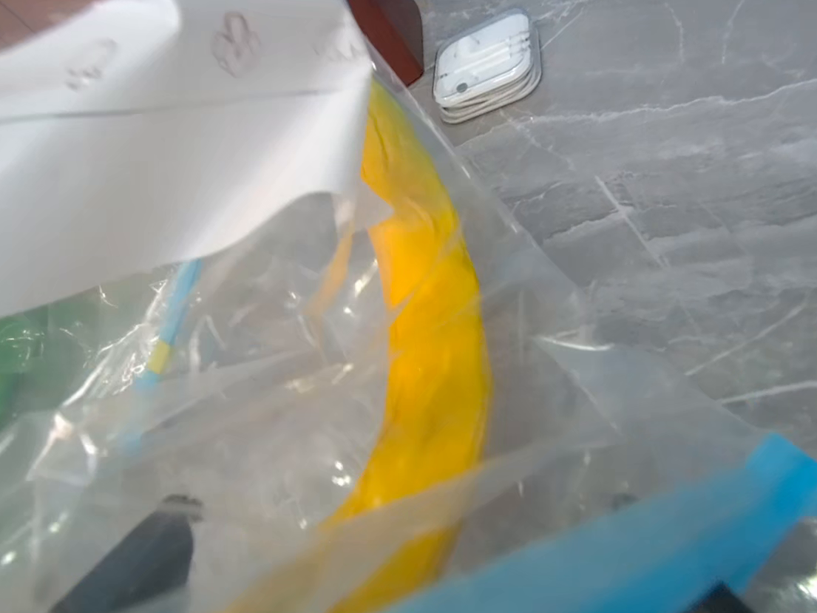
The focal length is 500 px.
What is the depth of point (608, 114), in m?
0.233
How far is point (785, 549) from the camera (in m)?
0.125
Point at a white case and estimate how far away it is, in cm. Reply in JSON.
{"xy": [486, 63], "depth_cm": 28.6}
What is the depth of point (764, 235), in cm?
16.8
